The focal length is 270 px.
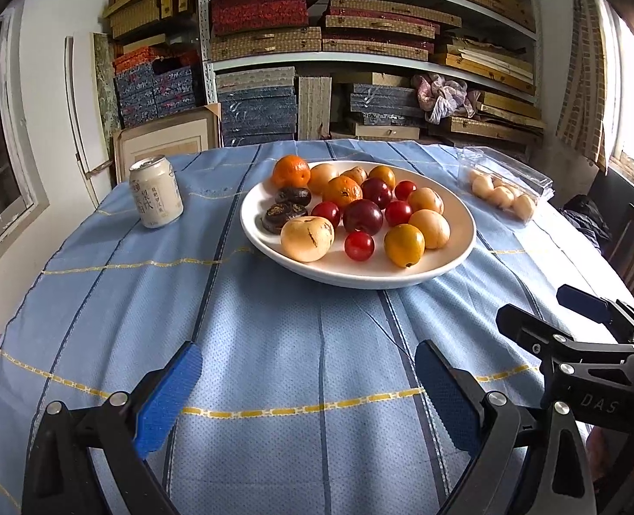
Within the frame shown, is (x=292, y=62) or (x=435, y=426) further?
(x=292, y=62)

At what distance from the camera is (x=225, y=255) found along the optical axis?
0.864ft

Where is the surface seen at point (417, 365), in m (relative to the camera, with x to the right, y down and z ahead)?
(0.045, 0.048, 0.105)

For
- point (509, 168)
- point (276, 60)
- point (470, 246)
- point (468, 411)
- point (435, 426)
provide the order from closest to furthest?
1. point (468, 411)
2. point (435, 426)
3. point (470, 246)
4. point (509, 168)
5. point (276, 60)

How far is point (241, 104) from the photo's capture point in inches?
44.89

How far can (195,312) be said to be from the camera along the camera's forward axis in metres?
0.203

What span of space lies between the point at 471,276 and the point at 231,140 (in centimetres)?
133.5

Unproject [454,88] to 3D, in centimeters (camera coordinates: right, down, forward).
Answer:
(73.0, -89.8, 104.9)

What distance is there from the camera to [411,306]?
0.210 metres

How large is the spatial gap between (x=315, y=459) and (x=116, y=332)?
19.5cm

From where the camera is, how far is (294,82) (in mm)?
1122

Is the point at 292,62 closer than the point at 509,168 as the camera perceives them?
No

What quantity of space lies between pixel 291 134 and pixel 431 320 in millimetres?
1290

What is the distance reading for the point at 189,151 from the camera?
3.759 ft

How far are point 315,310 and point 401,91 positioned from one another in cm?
134.8

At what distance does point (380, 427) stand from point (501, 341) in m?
0.126

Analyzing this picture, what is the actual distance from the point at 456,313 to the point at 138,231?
1.294 ft

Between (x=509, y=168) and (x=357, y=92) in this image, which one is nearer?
(x=509, y=168)

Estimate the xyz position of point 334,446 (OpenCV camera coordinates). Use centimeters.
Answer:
(1.1, 10.9, 12.5)

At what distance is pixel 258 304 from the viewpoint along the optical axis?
8.35 inches

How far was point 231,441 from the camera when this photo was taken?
125 millimetres

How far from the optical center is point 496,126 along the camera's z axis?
106.0cm

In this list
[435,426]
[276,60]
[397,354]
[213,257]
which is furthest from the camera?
[276,60]
